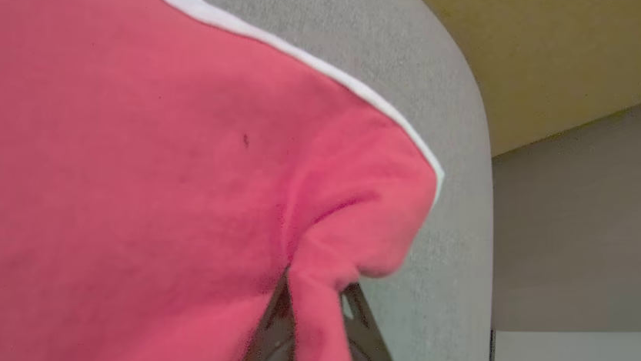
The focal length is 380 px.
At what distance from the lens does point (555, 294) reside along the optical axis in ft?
1.490

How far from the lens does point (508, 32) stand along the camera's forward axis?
37.4cm

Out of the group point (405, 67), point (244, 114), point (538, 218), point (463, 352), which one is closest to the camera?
point (244, 114)

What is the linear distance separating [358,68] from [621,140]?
15.21 inches

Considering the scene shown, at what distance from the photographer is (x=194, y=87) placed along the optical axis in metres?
0.141

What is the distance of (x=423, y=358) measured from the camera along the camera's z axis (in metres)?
0.172

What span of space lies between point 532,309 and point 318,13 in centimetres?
50.7

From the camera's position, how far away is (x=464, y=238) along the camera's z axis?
23.3 cm

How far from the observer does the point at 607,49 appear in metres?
0.367

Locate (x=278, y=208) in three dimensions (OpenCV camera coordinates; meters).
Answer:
(-0.016, 0.010, 0.141)

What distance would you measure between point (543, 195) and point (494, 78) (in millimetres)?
177

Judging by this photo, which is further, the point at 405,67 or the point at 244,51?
the point at 405,67

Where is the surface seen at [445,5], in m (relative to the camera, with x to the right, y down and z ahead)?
(0.112, -0.157, 0.371)

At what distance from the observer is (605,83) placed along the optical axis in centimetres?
39.9

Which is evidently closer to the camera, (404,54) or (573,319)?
(404,54)

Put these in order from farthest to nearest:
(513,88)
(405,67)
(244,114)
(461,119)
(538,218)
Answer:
(538,218), (513,88), (461,119), (405,67), (244,114)

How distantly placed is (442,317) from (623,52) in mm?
334

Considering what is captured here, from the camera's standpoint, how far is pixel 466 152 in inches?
10.69

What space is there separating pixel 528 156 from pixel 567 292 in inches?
7.22

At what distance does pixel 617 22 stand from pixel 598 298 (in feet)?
0.986

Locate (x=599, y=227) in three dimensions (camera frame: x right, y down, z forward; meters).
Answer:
(0.313, 0.052, 0.422)

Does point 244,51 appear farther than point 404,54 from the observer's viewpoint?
No

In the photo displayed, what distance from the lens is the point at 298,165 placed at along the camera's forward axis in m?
0.156
